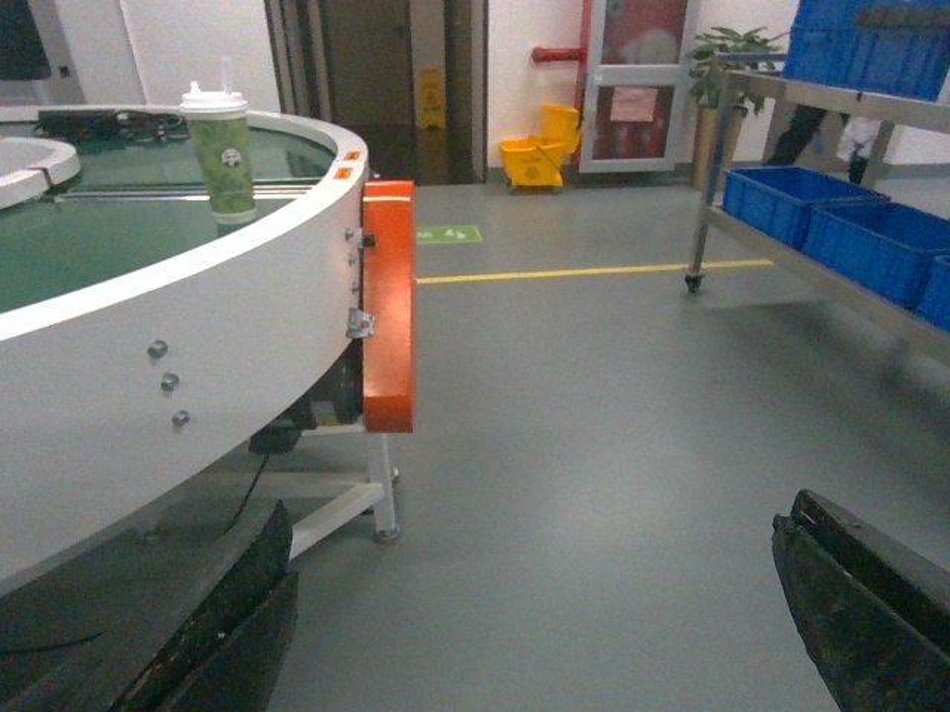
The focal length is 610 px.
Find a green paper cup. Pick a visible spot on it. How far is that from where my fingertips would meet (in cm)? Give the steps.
Where the fingertips would meet: at (542, 507), depth ≈ 10.0 cm
Green paper cup: at (220, 149), depth ≈ 85.3 cm
Ahead = object depth - fingertip depth = 85.3 - 10.0 = 75.3 cm
Right of the fingertips ≈ -39.3 cm
Down from the fingertips ≈ -34.0 cm
Distance = sqrt(ahead^2 + right^2 + down^2) = sqrt(75.3^2 + (-39.3)^2 + (-34.0)^2) = 91.5 cm
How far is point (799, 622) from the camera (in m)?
0.112
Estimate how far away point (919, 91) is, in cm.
162.2
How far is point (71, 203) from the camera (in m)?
0.997
